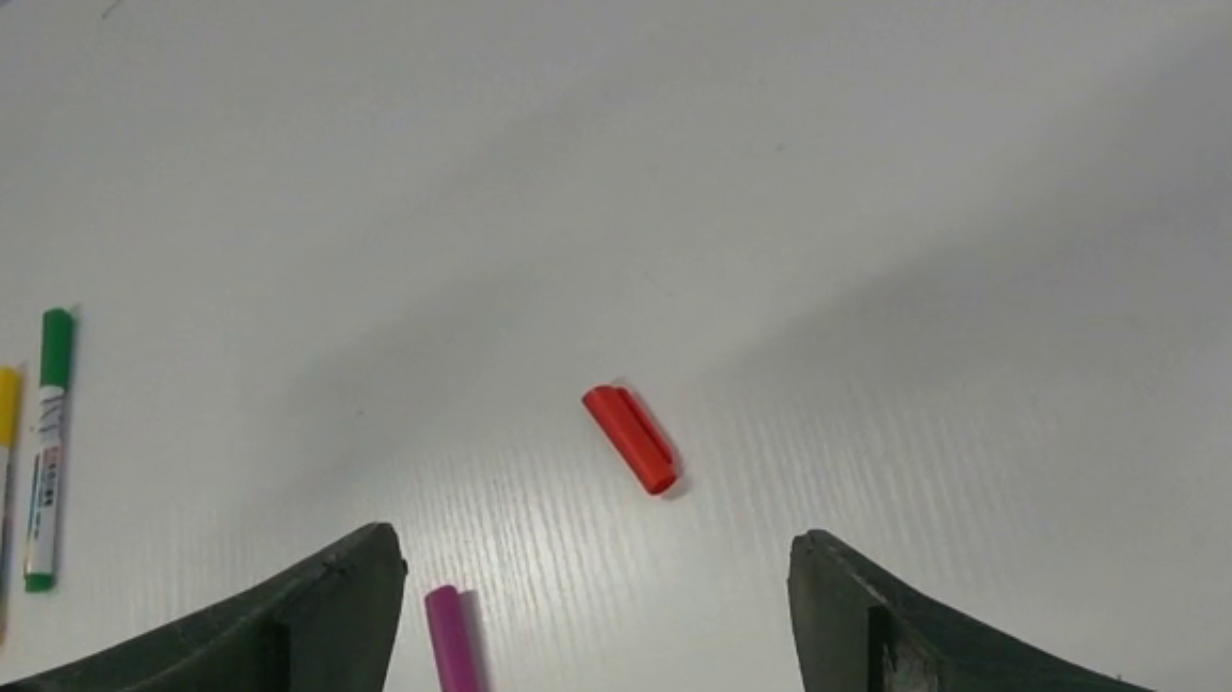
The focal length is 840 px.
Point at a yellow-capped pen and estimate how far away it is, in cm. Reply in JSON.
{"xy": [5, 385], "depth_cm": 41.9}
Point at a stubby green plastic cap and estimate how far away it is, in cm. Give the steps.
Position in the image: (58, 323)
Edge pixels: (54, 385), (59, 308)
Apparent size = √((59 - 54)² + (385 - 308)²) = 77 px
True size ≈ 3.9 cm
Depth = focal length · true size / apparent size = 840 · 3.9 / 77 = 42.5 cm
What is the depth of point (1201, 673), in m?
0.208
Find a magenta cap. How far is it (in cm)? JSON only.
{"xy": [455, 663], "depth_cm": 28.0}
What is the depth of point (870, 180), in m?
0.274
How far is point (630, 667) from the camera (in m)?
0.265
